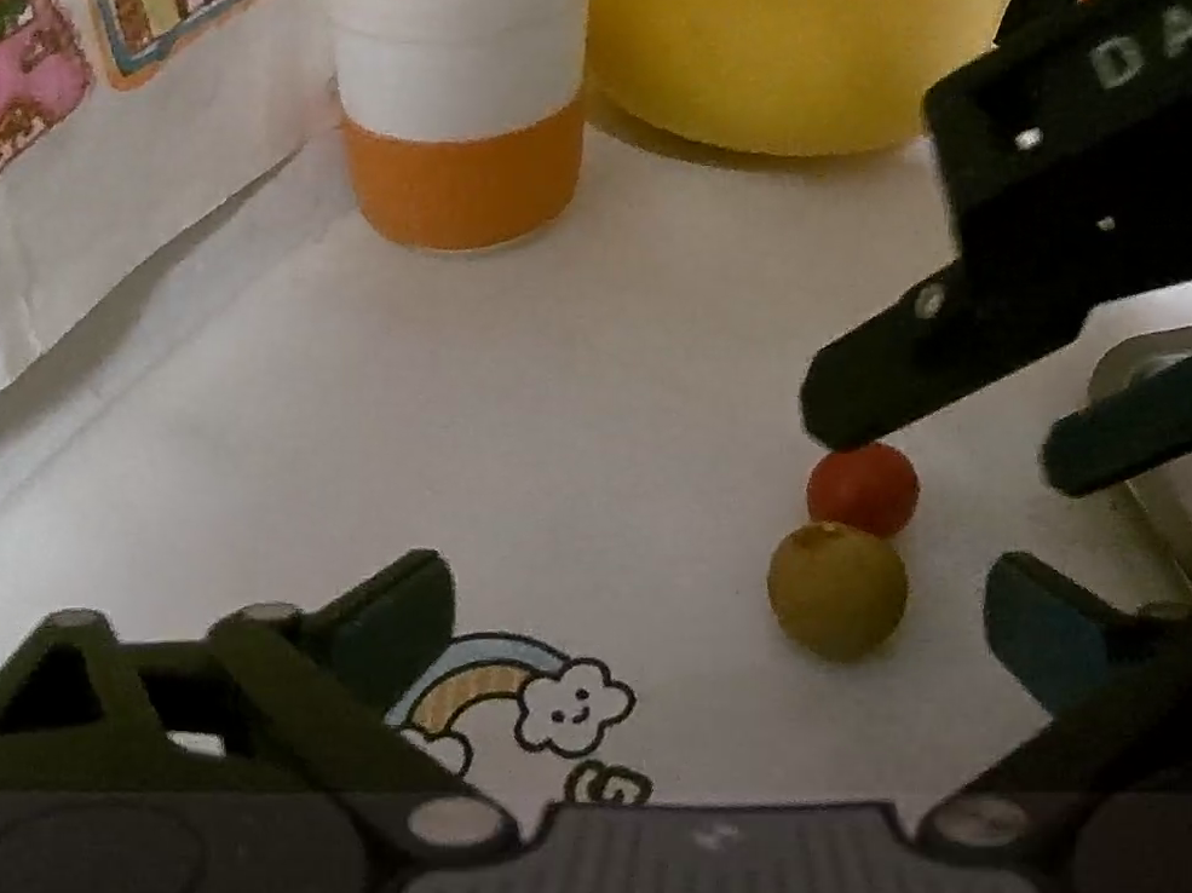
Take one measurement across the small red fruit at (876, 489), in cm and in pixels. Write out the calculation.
Actual span: about 2.4 cm
Edges: (810, 474), (919, 499)
Span in pixels = sqrt((919 - 810)^2 + (499 - 474)^2) = 112 px
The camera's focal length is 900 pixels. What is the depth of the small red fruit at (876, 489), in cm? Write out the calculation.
Depth = focal length * actual span / span in pixels = 900 * 2.4 / 112 = 19.3 cm
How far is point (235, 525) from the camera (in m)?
0.18
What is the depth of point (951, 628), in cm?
18.1
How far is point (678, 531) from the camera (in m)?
0.20
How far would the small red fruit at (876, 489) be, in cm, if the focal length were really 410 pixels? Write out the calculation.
Depth = focal length * actual span / span in pixels = 410 * 2.4 / 112 = 8.8 cm
